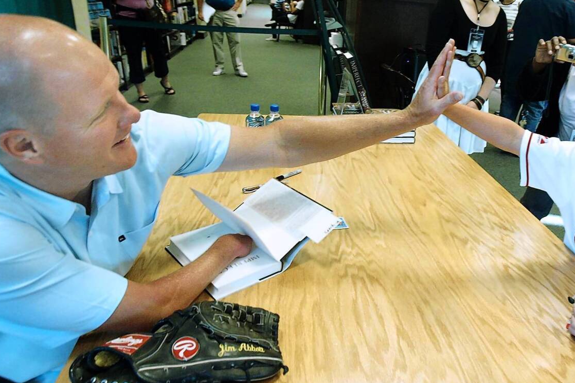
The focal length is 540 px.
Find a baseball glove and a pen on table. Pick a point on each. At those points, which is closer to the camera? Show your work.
Baseball glove: pixel (184, 360), depth ≈ 66.4 cm
Pen on table: pixel (277, 178), depth ≈ 121.3 cm
Depths: 66.4 < 121.3
Answer: baseball glove
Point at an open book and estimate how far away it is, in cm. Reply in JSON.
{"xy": [267, 233], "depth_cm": 94.8}
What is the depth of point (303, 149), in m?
1.034
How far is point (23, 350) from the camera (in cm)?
73.7
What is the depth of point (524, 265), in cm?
95.0
